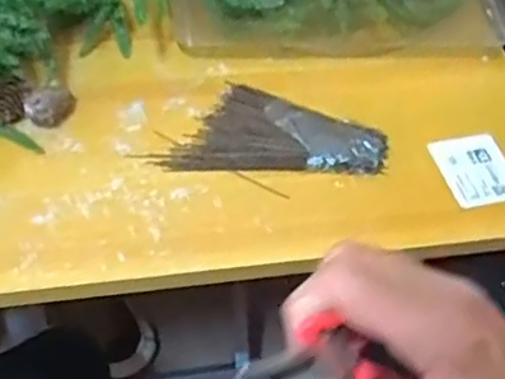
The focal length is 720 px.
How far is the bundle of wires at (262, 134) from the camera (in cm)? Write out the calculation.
Opposite edges: (133, 157), (386, 160)
Real size ≈ 16.8 cm
Apparent size = sqrt((386 - 133)^2 + (160 - 157)^2) = 253 px
Depth = focal length * real size / apparent size = 720 * 16.8 / 253 = 47.8 cm
